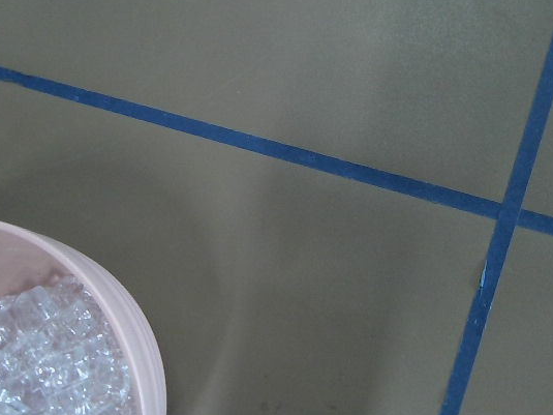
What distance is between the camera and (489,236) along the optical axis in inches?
10.91

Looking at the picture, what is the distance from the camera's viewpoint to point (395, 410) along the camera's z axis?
0.919ft

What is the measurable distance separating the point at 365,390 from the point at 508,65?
209mm

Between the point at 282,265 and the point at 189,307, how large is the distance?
6.6cm

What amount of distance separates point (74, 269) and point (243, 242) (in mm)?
112

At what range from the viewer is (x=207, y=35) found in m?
0.32

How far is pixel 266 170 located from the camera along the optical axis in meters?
0.30

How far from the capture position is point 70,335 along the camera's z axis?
0.28 m

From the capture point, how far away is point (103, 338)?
10.85 inches

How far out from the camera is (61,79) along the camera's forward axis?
33.5 cm

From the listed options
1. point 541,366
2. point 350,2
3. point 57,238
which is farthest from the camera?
point 57,238

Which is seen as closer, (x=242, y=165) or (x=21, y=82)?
(x=242, y=165)

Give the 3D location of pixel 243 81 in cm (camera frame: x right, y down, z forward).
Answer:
(-2.2, -8.2, 31.1)

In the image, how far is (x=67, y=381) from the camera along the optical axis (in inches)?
10.40

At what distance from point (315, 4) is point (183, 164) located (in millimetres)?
134

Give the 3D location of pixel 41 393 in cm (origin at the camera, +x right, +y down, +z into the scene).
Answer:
(-12.9, 10.2, 26.2)

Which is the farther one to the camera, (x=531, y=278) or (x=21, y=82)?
(x=21, y=82)

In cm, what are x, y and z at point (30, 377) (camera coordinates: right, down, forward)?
(-13.7, 9.4, 26.5)

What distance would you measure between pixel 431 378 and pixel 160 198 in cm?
20.0

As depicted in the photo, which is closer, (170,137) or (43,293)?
(43,293)

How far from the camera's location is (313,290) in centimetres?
29.4

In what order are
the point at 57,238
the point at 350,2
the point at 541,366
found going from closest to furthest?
the point at 541,366
the point at 350,2
the point at 57,238

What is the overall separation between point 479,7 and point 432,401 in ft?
0.77
